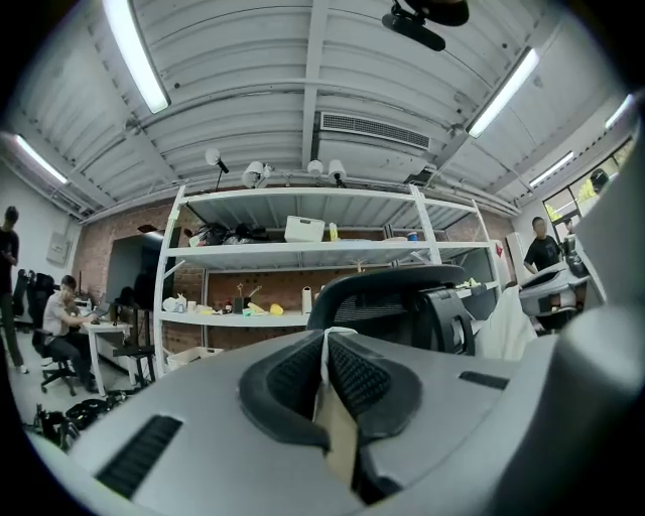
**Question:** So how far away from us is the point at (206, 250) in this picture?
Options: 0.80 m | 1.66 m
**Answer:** 0.80 m

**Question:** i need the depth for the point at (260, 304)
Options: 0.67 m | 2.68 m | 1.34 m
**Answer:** 1.34 m

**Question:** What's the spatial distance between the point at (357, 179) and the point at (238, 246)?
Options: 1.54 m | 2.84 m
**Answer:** 1.54 m

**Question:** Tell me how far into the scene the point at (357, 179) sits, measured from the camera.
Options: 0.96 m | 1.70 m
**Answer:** 1.70 m

